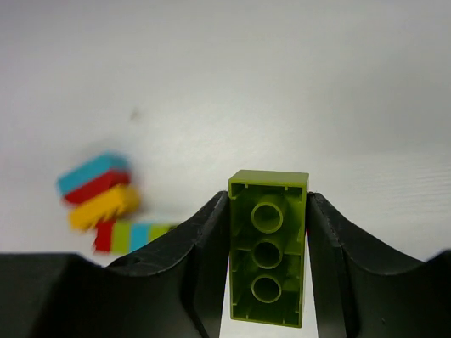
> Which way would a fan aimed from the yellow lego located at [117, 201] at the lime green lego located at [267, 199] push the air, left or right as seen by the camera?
Right.
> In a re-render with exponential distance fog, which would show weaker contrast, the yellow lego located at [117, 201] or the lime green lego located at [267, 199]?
The yellow lego.
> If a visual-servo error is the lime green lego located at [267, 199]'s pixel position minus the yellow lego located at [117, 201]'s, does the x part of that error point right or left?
Right.
